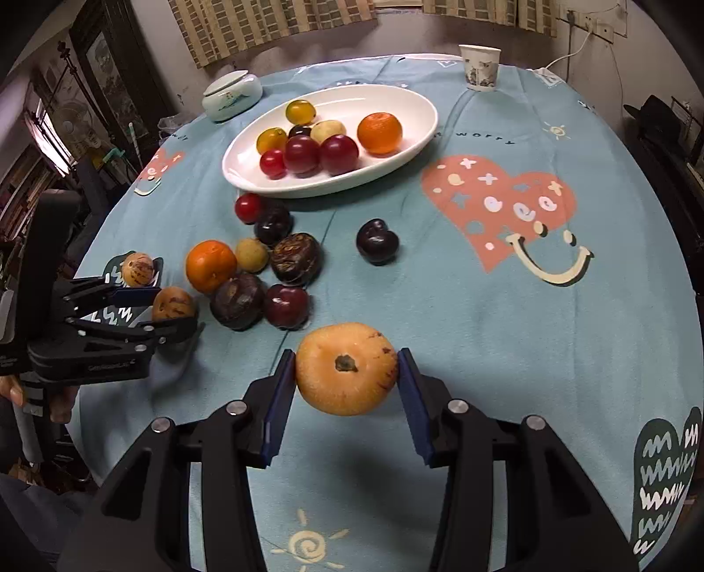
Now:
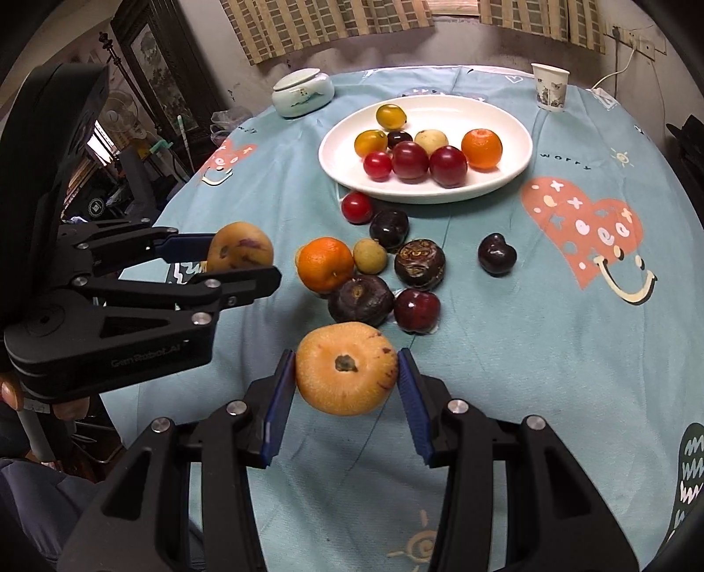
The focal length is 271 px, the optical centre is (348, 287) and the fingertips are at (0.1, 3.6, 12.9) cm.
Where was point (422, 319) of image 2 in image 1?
[285, 315]
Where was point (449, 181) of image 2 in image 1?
[339, 171]
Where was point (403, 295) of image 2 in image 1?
[270, 290]
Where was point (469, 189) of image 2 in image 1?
[353, 176]
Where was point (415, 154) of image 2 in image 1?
[305, 148]
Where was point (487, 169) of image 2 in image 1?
[383, 153]
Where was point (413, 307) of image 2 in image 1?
[277, 302]
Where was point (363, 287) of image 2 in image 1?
[237, 286]
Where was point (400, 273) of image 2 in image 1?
[274, 269]
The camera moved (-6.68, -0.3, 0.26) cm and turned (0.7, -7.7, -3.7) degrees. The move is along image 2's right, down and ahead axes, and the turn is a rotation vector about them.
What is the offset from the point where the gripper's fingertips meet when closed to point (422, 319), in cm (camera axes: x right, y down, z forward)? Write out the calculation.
Same point in image 1: (285, 315)
Lens distortion: small
With the camera's turn undone = (285, 315) rotated by (-0.7, 7.7, 3.7) degrees = (321, 315)
Shift in x = 321 − 422 = -101 px
Pixels from centre = 321 − 348 = -27 px
Depth = (focal length × move right − pixels from centre × move ahead) ÷ shift = (271 × (-6.68) − (-27) × 0.26) ÷ (-101) = (-1810.28 − (-7.02)) ÷ (-101) = -1803.26 ÷ (-101) = 17.9 cm
Right of the camera ≈ 5.0 cm
Down from the camera ≈ 2.2 cm
Offset = (right, down, depth) − fingertips = (5.0, 2.2, 17.9) − (0.1, 3.6, 12.9) = (4.9, -1.4, 5.0) cm
Between the fingers? no
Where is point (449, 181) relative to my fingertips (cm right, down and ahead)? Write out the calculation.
Same point in image 1: (339, 171)
Lens distortion: too large to triangulate
Estimated depth ≈ 23.0 cm
Right of the camera ≈ 9.6 cm
Down from the camera ≈ -10.0 cm
Offset = (right, down, depth) − fingertips = (9.6, -10.0, 23.0) − (0.1, 3.6, 12.9) = (9.5, -13.6, 10.1) cm
Between the fingers? no
